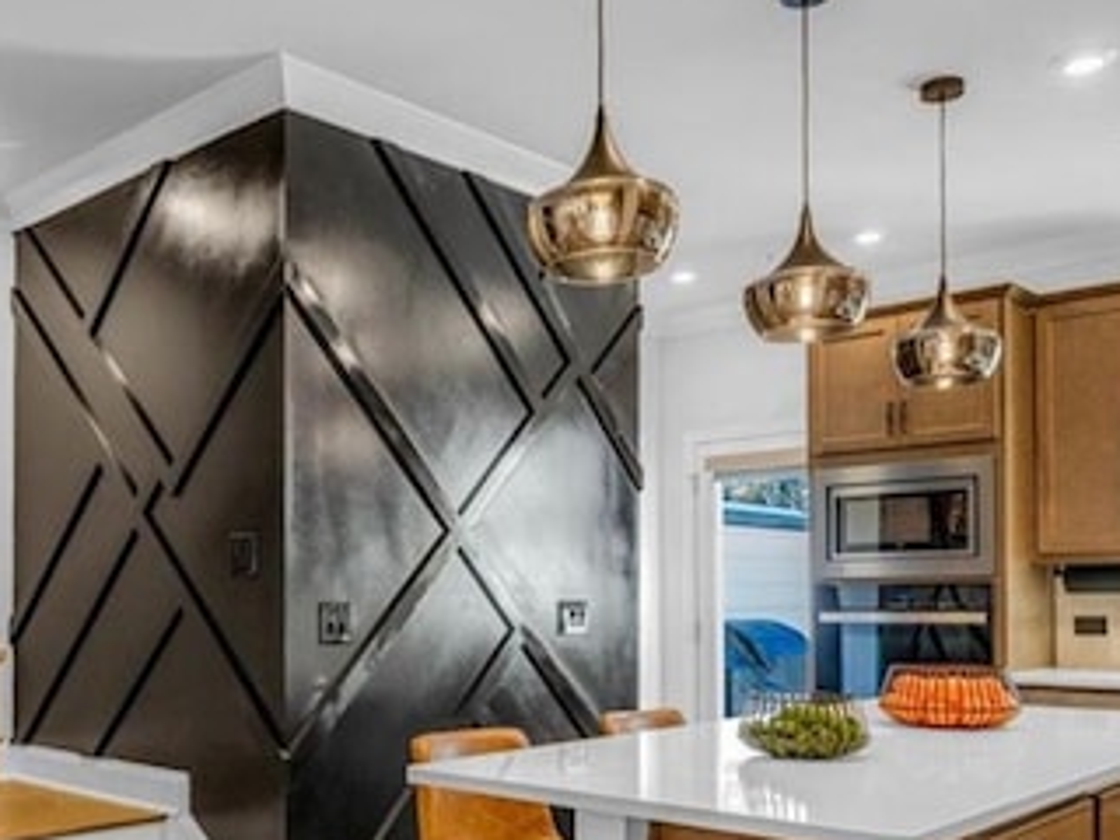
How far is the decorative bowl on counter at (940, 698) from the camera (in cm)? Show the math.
Edges: (879, 699), (1019, 699)
Actual size ~ 35.7 cm
Apparent size = 1019 - 879 = 140 px
Focal length ~ 1210 px
Distance from the camera = focal length * actual size / apparent size = 1210 * 35.7 / 140 = 308.6 cm
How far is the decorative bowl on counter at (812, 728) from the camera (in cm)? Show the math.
Edges: (738, 729), (869, 729)
Actual size ~ 28.2 cm
Apparent size = 869 - 738 = 131 px
Distance from the camera = focal length * actual size / apparent size = 1210 * 28.2 / 131 = 260.5 cm
